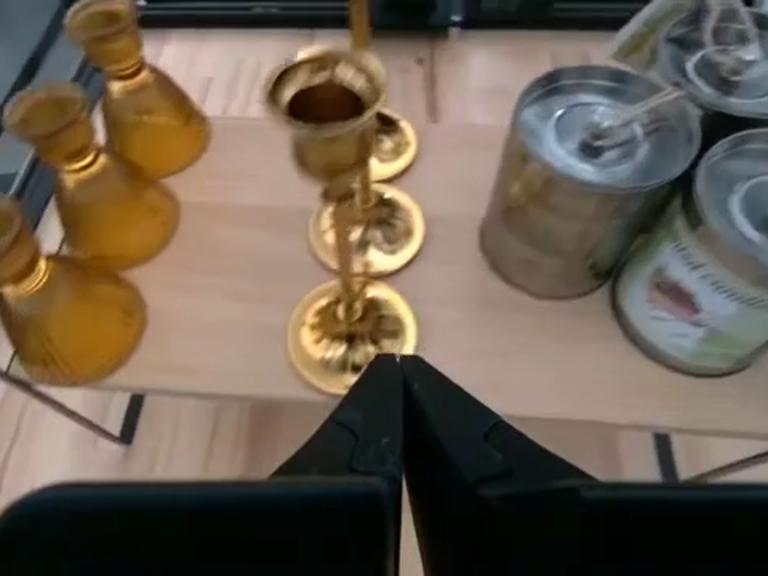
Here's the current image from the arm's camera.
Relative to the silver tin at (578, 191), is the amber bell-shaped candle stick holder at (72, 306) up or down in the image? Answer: down
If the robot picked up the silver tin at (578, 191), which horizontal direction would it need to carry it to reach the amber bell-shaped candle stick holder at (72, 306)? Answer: left
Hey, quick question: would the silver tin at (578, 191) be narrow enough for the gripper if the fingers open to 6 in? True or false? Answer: true
